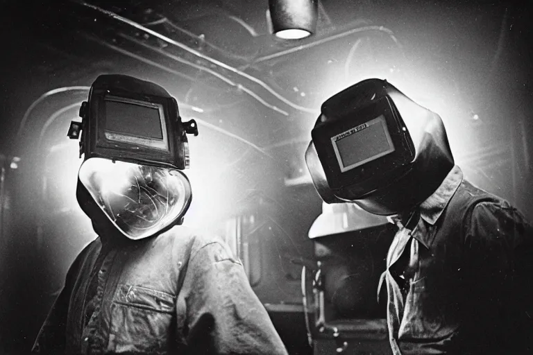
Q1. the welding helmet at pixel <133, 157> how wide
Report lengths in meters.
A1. ~0.23 m

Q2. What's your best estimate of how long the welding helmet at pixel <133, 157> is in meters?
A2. ~0.35 m

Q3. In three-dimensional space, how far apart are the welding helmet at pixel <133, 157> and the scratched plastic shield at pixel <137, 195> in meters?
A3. ~0.09 m

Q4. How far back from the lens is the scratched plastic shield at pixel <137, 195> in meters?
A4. ~1.84 m

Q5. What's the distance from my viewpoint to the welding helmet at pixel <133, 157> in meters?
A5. ~1.80 m

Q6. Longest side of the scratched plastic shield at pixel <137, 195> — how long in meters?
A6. ~0.24 m

